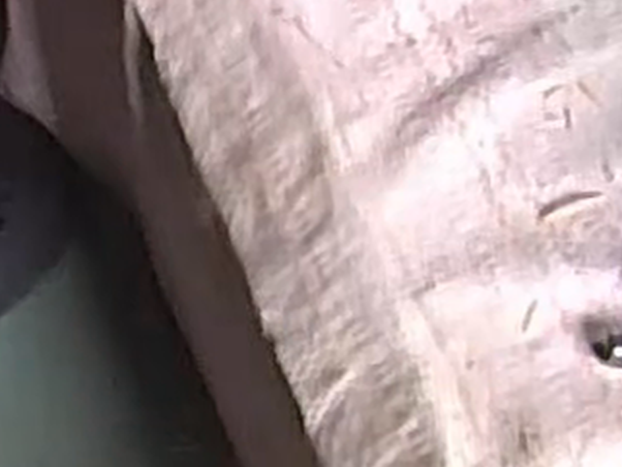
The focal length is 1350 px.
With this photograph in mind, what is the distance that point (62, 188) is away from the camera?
0.667 m

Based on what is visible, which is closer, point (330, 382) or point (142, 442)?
point (330, 382)

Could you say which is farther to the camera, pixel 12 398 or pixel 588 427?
pixel 12 398

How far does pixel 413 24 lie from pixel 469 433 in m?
0.133

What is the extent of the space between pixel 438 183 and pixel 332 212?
0.036 metres

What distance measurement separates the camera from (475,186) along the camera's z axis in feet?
1.344

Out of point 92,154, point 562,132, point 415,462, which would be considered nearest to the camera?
point 415,462

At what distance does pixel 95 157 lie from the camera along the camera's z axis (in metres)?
0.657

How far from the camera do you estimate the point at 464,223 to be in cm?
40.4

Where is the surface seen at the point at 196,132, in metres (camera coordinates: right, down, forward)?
(-0.036, -0.032, 0.422)

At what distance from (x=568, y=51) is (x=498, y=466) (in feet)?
0.457

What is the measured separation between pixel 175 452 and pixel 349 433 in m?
0.296

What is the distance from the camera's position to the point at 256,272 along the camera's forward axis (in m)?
0.406

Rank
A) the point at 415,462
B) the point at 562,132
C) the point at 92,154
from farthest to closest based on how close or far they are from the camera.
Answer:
the point at 92,154, the point at 562,132, the point at 415,462

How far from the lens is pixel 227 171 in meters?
0.415

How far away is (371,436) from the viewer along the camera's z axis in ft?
1.260

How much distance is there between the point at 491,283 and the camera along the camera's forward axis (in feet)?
1.294

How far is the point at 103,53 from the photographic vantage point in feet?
2.020

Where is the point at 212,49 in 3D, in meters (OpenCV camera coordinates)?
(-0.031, -0.058, 0.421)

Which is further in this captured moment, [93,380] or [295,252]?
[93,380]

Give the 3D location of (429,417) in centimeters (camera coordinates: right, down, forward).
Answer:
(3.3, 5.1, 37.8)

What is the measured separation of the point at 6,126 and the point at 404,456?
1.165 feet

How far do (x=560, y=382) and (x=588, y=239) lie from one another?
47 millimetres
